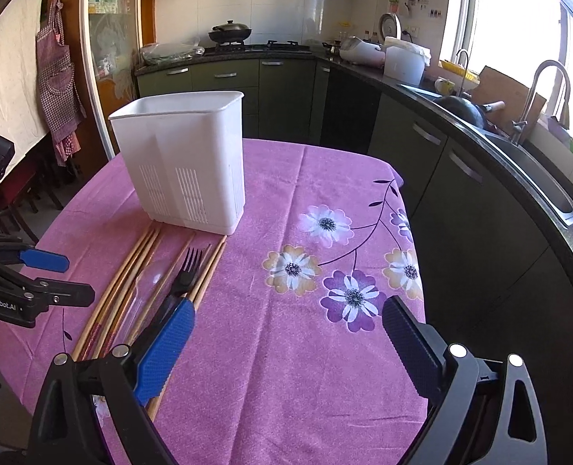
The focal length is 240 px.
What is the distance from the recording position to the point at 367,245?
292 mm

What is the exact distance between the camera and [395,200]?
1.174 feet

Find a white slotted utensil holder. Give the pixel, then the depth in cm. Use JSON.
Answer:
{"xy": [185, 161], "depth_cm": 21.2}

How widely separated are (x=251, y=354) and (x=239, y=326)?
0.030 metres

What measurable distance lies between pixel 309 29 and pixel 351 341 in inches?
93.07

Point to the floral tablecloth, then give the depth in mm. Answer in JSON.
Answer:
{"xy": [326, 369], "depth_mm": 190}

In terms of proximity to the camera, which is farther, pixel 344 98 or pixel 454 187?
pixel 344 98

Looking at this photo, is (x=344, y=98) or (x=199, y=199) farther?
(x=344, y=98)

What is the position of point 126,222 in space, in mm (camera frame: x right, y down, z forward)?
(-234, -15, 297)

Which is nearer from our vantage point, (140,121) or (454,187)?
(140,121)

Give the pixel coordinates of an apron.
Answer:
(57,79)

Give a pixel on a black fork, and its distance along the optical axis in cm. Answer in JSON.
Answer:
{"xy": [185, 271], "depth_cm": 24.6}

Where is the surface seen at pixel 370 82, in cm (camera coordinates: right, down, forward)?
(35.9, -64.5, 84.2)

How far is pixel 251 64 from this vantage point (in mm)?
1353

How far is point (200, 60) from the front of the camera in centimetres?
124.9

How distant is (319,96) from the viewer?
1498 millimetres

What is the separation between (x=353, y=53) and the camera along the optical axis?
3.518 feet

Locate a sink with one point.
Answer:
(542, 181)

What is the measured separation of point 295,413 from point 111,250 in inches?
11.57

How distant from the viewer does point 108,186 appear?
0.358 meters

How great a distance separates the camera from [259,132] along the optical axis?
178.9 centimetres

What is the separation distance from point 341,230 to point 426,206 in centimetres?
54.0
